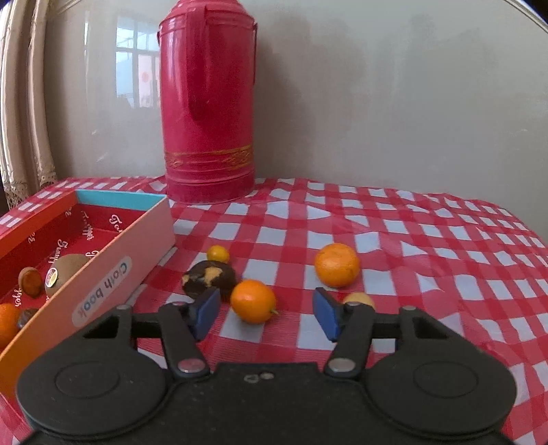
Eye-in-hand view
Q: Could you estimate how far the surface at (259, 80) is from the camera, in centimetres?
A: 40.5 centimetres.
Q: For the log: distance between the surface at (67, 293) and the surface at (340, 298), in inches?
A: 8.2 inches.
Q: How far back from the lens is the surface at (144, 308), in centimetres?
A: 18.8 centimetres.
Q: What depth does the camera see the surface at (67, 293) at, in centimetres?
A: 12.5 centimetres.
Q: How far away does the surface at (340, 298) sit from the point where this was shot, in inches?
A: 8.0 inches.
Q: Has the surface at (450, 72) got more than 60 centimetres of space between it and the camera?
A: No.
